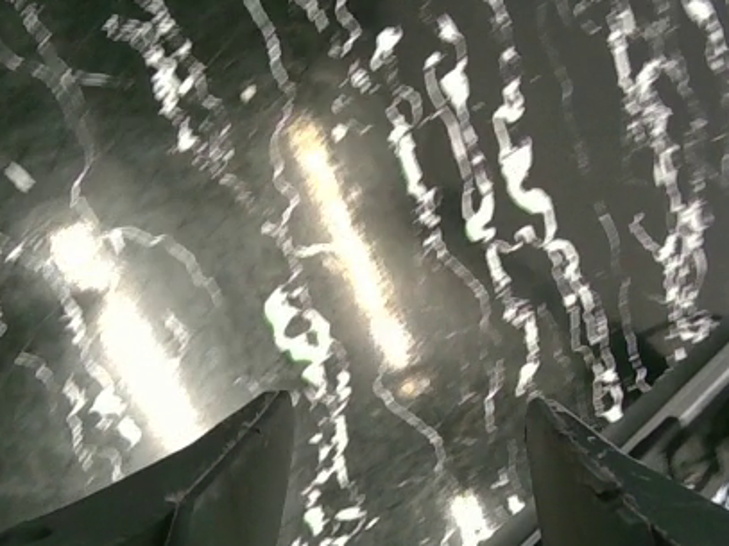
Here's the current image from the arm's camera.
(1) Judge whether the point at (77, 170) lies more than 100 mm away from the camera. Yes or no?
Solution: yes
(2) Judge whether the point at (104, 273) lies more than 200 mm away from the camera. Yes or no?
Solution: yes
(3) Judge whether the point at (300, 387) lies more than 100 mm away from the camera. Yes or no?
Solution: yes
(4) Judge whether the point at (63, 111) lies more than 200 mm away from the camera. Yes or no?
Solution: yes
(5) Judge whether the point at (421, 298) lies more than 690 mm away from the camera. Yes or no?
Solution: no
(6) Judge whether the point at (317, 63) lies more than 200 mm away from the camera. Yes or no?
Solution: yes
